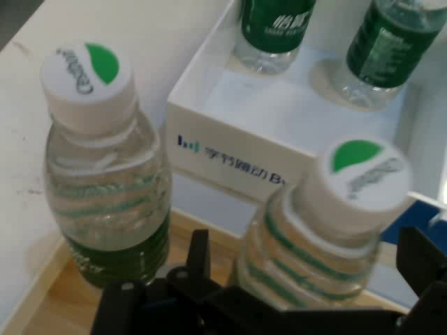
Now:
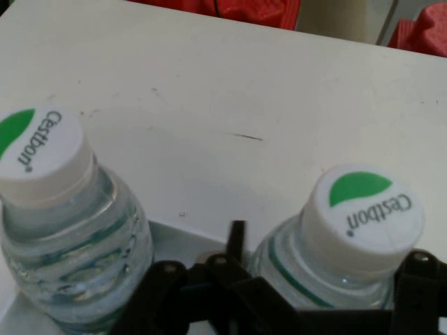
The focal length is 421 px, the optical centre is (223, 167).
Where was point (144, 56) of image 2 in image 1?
out of view
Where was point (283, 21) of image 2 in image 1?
out of view
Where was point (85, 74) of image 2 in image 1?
out of view
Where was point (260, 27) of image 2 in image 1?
out of view
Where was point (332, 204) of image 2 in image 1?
moved
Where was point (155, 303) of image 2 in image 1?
on the gripper
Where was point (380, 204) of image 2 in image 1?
moved
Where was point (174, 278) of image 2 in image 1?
on the gripper
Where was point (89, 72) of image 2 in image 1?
out of view
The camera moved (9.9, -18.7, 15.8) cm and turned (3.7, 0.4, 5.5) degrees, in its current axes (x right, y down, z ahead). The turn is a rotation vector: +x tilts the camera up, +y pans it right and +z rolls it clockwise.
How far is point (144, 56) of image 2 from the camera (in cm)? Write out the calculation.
Match in image 1: out of view, so can't triangulate
Estimated depth ≈ 44.0 cm
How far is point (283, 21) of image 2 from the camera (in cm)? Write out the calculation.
Match in image 1: out of view, so can't triangulate
Estimated depth ≈ 59.5 cm
